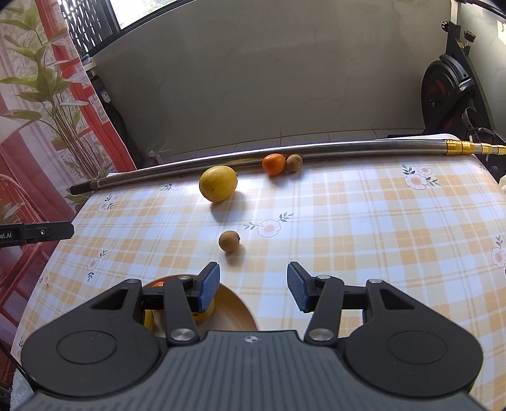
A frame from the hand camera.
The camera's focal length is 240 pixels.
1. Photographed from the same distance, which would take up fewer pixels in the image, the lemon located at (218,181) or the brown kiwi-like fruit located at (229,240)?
the brown kiwi-like fruit
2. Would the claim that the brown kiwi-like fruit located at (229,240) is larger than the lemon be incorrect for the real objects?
yes
